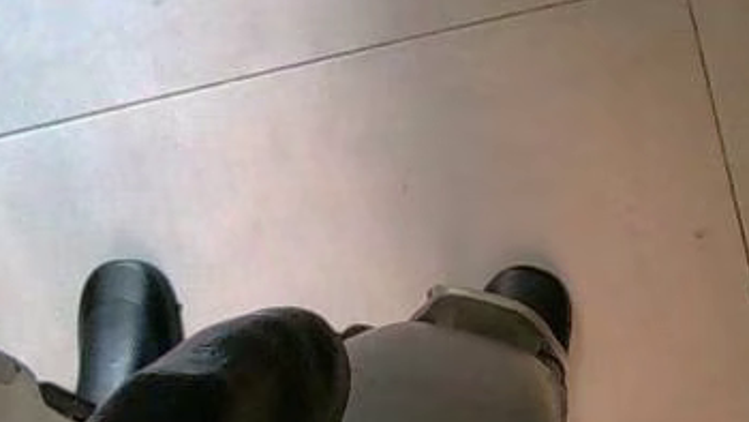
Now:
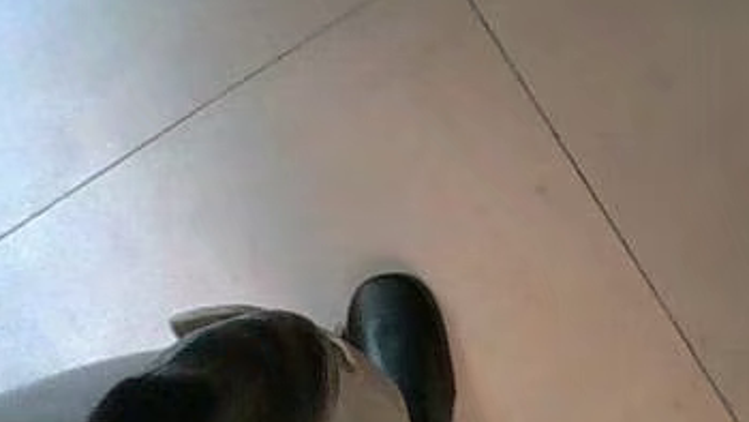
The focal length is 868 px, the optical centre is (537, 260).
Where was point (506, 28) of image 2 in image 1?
[721, 68]
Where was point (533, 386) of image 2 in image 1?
[625, 421]
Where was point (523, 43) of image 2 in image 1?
[733, 88]
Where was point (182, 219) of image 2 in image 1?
[344, 141]
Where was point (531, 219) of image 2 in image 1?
[681, 260]
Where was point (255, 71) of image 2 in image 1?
[465, 24]
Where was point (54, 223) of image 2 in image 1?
[218, 101]
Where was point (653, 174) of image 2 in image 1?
out of view
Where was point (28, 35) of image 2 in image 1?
out of view
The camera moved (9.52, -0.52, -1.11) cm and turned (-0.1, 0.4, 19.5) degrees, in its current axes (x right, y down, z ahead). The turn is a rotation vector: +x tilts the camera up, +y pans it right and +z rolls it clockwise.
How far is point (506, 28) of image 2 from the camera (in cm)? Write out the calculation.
Match in image 1: (721, 68)
Lens distortion: small
Corrected for the turn = (721, 68) rotated by (0.1, -0.4, -19.5) degrees = (640, 17)
Shift in x = 640 - 506 = 134 px
Pixels from centre = 640 - 537 = 103 px
Depth = (focal length × move right - pixels from centre × move ahead) / shift = (868 × 9.52 - 103 × (-1.11)) / 134 = (8263.36 - (-114.33)) / 134 = 8377.69 / 134 = 62.5 cm
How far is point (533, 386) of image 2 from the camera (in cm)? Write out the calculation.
Match in image 1: (625, 421)
Lens distortion: small
Corrected for the turn = (625, 421) rotated by (0.1, -0.4, -19.5) degrees = (667, 382)
Shift in x = 667 - 533 = 134 px
Pixels from centre = 667 - 537 = 130 px
Depth = (focal length × move right - pixels from centre × move ahead) / shift = (868 × 9.52 - 130 × (-1.11)) / 134 = (8263.36 - (-144.3)) / 134 = 8407.66 / 134 = 62.7 cm
